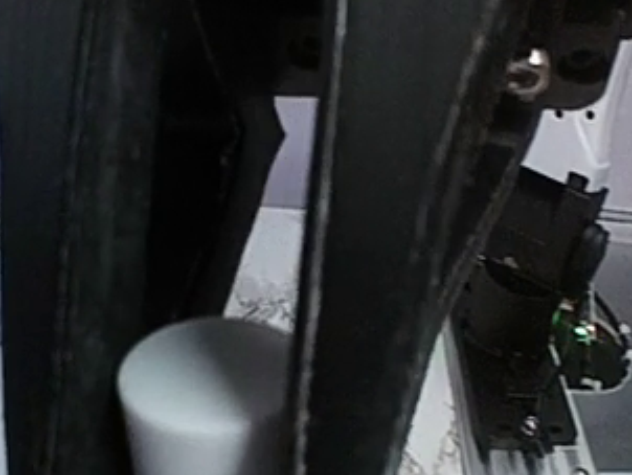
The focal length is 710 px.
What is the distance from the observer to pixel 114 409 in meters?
0.053

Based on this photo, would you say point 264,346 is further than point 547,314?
No

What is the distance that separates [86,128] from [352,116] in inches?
0.77

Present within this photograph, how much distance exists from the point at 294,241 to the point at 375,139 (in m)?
0.542

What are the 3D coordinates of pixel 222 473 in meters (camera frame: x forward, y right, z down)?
(0.050, -0.007, 0.017)

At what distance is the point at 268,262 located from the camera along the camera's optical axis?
0.557 metres

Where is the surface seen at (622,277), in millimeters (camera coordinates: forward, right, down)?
(592, 274, 33)

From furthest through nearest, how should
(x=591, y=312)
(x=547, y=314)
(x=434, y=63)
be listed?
(x=591, y=312), (x=547, y=314), (x=434, y=63)

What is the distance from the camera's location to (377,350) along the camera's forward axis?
45 mm

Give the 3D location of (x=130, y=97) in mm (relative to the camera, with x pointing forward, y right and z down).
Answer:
(53, -14, -11)

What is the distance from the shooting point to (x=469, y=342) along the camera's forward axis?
48.8 centimetres

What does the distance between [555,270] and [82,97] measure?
15.46 inches

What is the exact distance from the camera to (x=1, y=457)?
370 millimetres

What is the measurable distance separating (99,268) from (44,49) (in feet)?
0.058

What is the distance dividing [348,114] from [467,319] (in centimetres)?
47.4

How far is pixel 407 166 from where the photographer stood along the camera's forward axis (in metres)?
0.044

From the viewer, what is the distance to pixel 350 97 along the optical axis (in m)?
0.045

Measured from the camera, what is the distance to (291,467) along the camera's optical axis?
4.5 cm

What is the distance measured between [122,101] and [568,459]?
431 mm

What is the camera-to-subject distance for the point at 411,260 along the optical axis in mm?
44

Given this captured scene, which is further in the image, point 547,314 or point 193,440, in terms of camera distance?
point 547,314

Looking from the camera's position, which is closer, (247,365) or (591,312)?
(247,365)

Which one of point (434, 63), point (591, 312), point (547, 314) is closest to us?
point (434, 63)
